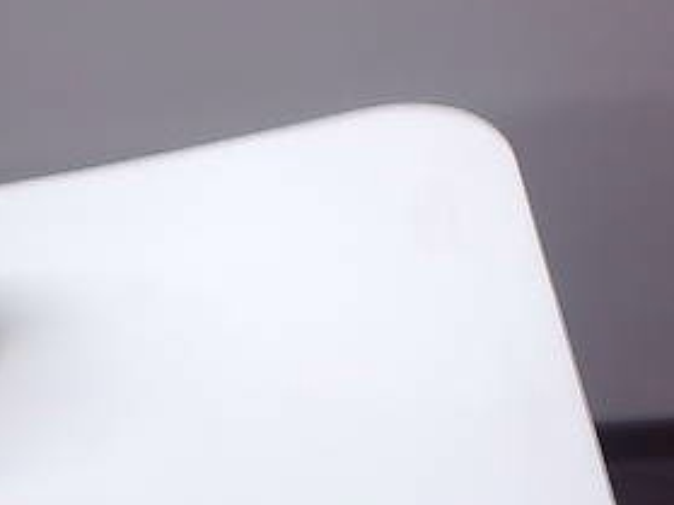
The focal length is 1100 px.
The camera's distance to the point at (x=617, y=445) is greater than its distance to the point at (x=150, y=411) by 80.7cm.
The estimated distance from the point at (x=617, y=445) to the point at (x=172, y=346) is 87.3cm.
The extra depth of the point at (x=129, y=250) over the point at (x=250, y=395) is 6.5cm.
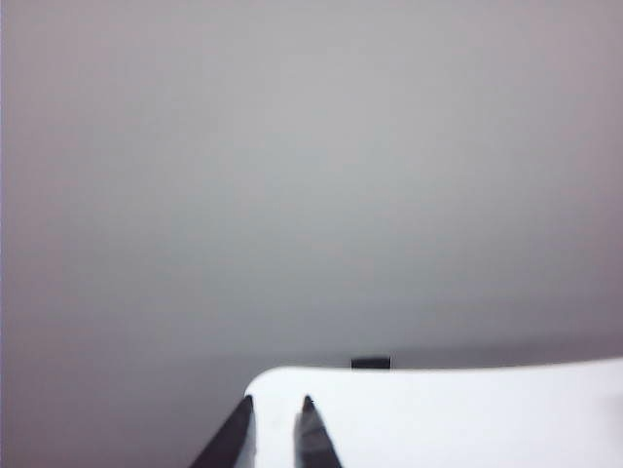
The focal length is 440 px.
The estimated distance from the point at (x=159, y=294) to the point at (x=292, y=319) is 27.3cm.
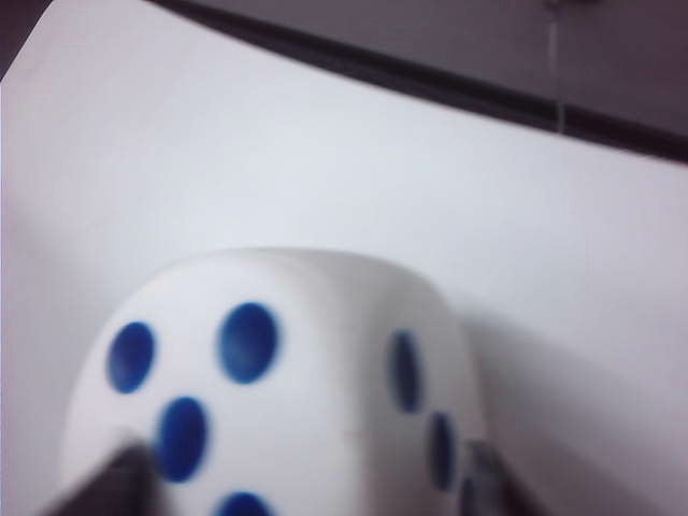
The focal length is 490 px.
The estimated distance from the point at (x=585, y=33) to the point at (x=120, y=126) is 59.5cm.
